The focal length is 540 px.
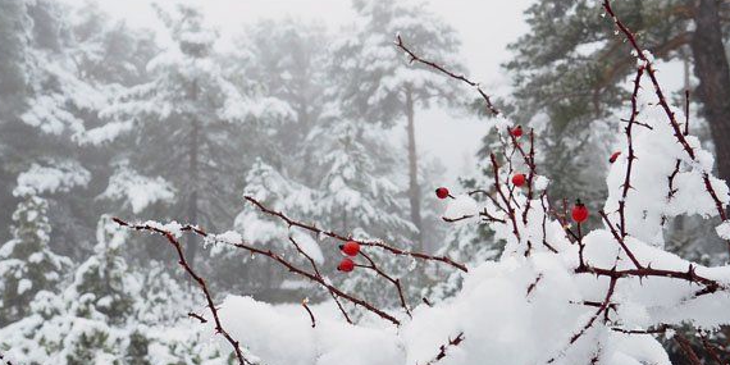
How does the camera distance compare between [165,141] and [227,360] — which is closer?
[227,360]

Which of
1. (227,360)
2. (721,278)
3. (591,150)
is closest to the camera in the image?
(721,278)

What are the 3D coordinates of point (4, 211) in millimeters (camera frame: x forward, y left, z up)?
(17445, 11561, -944)

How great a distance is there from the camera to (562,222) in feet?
5.32

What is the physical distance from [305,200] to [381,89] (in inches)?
228

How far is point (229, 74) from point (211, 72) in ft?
4.07

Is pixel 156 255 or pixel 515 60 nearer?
pixel 515 60

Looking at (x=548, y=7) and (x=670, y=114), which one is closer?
(x=670, y=114)

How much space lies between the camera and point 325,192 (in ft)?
62.3

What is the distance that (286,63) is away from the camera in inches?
1108

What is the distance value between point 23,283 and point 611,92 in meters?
12.1

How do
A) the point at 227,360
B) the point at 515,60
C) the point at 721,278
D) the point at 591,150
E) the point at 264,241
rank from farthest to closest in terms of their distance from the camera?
the point at 591,150 > the point at 264,241 > the point at 515,60 > the point at 227,360 > the point at 721,278

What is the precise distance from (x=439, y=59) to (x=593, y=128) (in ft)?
23.3

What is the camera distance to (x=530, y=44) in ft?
26.3

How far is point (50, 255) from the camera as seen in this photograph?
12752 mm

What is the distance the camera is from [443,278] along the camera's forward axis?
1503 cm

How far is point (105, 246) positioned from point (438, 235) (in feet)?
88.6

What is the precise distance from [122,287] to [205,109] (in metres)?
8.97

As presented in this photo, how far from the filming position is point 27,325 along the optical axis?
5.72 meters

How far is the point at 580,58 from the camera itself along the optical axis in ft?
25.9

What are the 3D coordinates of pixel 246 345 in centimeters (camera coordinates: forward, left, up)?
(129, 28, -39)

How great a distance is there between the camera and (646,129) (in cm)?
158

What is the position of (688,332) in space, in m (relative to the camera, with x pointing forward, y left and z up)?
(6.57, -3.93, -1.82)
